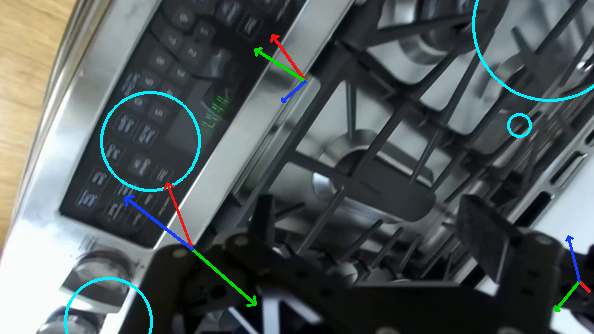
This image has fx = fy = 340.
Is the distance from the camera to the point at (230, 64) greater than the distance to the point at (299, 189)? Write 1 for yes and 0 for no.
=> 0
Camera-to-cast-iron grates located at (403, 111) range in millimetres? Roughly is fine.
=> 358mm
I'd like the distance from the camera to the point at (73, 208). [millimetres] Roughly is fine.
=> 299mm
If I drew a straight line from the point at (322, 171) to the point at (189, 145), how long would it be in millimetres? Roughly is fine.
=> 127mm
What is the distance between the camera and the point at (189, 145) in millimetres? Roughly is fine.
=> 303mm
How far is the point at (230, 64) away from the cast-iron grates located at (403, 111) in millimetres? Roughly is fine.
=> 185mm
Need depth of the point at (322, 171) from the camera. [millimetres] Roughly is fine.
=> 334mm
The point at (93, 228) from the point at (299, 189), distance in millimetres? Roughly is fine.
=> 197mm
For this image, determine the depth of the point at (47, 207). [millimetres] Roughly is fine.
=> 287mm
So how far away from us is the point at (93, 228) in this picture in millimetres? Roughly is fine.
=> 301mm
